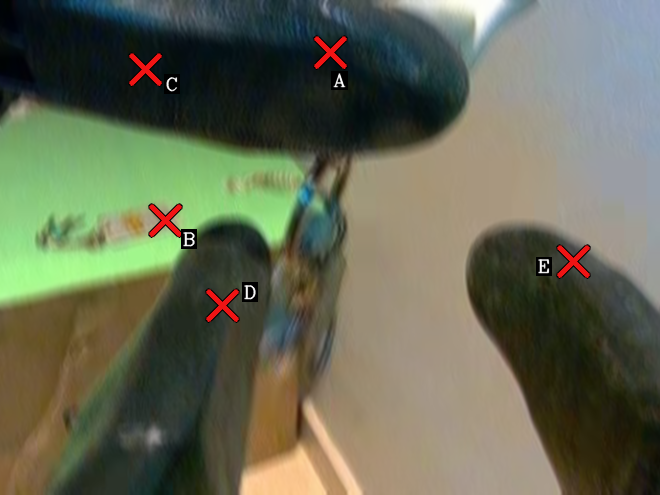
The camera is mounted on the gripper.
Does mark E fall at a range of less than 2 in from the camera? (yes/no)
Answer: no
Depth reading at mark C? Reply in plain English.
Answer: About 3.0 in.
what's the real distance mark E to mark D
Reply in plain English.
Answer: It comes to 2.0 in.
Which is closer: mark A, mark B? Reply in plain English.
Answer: Mark A is closer to the camera.
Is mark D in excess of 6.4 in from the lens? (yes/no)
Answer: no
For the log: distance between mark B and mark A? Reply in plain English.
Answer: Roughly 23.8 in in a straight line.
